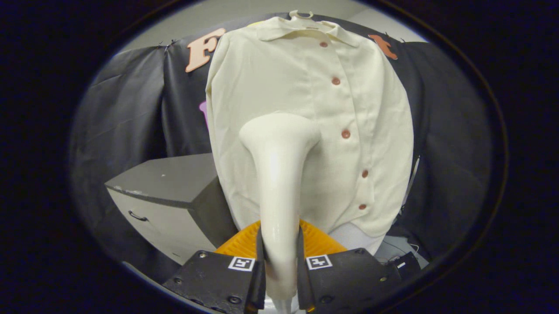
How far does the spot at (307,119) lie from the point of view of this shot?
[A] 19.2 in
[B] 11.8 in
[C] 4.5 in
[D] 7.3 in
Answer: D
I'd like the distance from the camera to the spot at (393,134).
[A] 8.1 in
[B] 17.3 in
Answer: A
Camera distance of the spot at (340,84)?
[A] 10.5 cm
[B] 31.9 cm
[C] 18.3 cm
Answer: C
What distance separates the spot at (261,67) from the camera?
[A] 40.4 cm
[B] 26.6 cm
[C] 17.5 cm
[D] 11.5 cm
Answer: C
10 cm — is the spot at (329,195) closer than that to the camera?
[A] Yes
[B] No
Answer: B
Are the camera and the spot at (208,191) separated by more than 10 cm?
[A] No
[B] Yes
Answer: B
